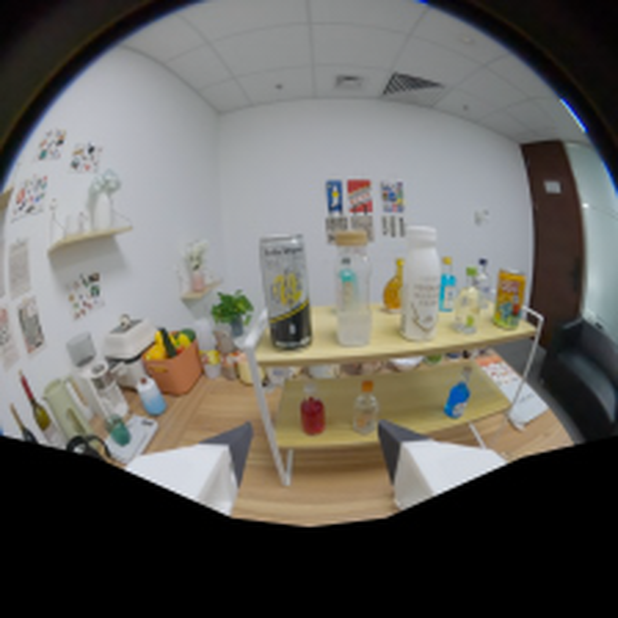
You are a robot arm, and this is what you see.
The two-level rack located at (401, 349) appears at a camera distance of 0.288m.
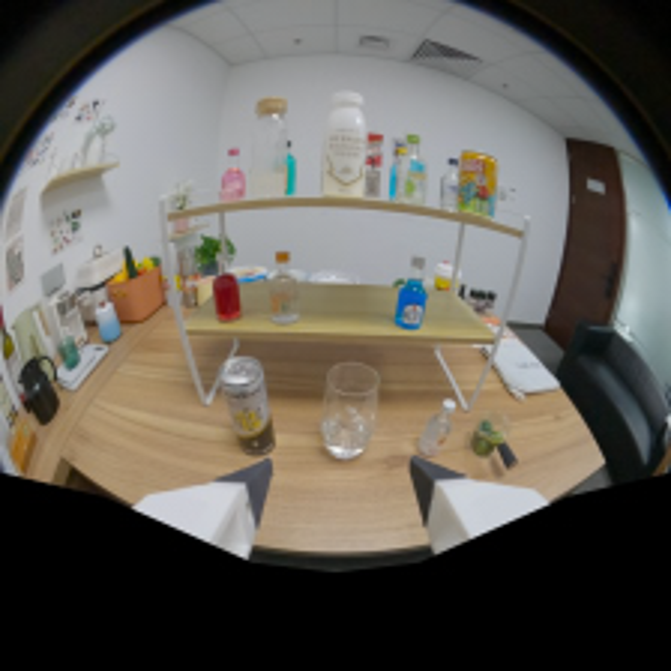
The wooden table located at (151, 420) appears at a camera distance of 0.366m.
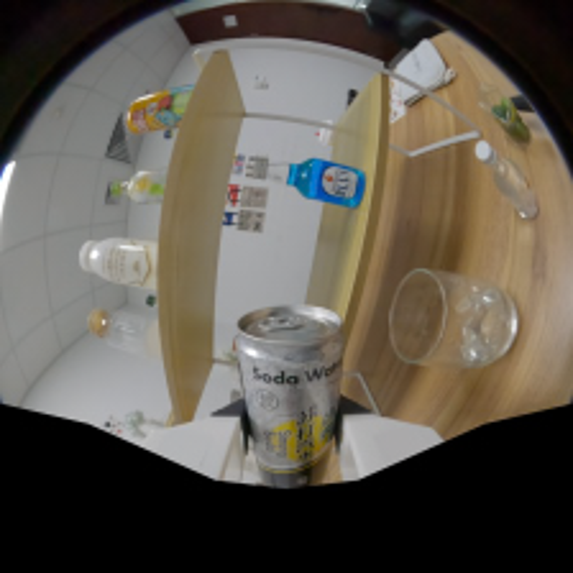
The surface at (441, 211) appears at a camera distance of 0.256m.
